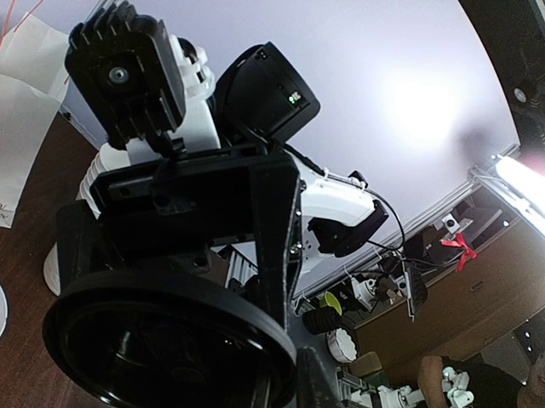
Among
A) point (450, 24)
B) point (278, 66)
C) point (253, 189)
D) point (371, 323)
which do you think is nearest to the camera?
point (253, 189)

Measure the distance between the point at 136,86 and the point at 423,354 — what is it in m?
3.08

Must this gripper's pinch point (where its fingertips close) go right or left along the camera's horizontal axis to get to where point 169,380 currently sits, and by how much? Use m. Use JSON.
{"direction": "left", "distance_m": 0.049}

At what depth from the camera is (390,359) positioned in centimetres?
253.8

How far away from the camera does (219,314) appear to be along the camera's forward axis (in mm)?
62

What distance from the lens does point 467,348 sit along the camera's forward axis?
215.2cm

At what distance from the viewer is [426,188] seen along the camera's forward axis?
2.526 feet

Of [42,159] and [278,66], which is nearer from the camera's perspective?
[278,66]

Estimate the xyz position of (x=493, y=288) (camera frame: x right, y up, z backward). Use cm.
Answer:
(208.1, -74.6, -220.1)

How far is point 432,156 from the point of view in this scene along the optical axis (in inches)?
28.30

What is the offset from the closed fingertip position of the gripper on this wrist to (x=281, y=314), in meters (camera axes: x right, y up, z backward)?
(-0.001, 0.017, -0.003)

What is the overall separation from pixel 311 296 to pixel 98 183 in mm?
886

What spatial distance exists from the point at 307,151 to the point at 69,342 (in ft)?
2.25

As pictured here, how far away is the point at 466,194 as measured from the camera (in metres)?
0.76

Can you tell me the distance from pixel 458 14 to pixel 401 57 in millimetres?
213

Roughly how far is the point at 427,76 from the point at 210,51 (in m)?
0.53

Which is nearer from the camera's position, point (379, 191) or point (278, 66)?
point (278, 66)

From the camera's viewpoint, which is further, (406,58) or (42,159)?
(406,58)

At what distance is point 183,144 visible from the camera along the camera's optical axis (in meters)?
0.16

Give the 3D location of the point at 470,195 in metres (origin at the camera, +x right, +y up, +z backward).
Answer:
(0.593, 0.051, -0.759)

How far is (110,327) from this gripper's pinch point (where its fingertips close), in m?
0.07

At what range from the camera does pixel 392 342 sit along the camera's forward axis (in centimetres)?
260.0

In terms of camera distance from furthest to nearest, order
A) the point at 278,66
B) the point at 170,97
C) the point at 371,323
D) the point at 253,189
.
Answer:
the point at 371,323
the point at 278,66
the point at 253,189
the point at 170,97

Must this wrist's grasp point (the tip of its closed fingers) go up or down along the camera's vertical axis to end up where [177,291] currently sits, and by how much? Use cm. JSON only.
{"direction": "up", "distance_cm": 3.5}

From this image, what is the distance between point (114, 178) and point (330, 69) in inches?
23.73

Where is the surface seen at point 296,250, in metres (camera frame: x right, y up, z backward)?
(0.009, -0.020, -0.151)

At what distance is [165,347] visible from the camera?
0.09 m
